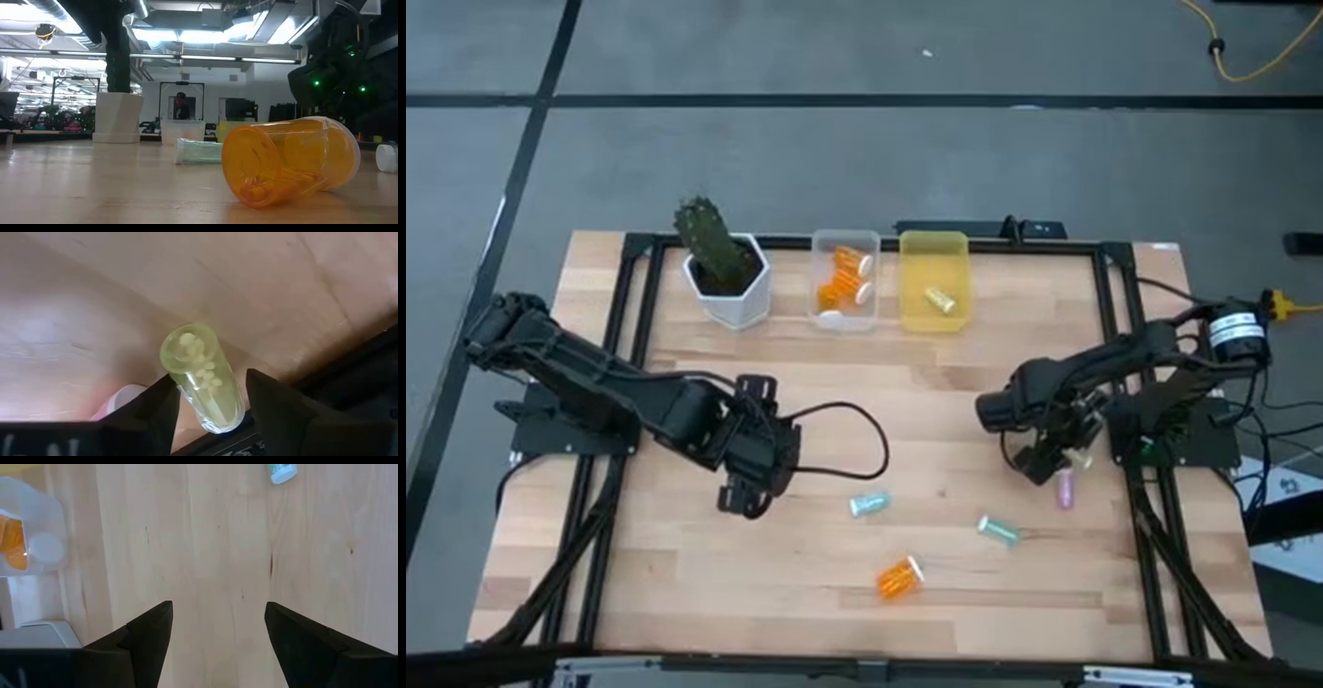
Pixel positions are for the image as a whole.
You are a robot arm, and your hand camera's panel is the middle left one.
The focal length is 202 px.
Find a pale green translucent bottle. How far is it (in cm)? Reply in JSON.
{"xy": [200, 372], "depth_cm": 8.5}
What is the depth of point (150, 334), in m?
0.085
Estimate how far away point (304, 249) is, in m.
0.071
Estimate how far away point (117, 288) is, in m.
0.066
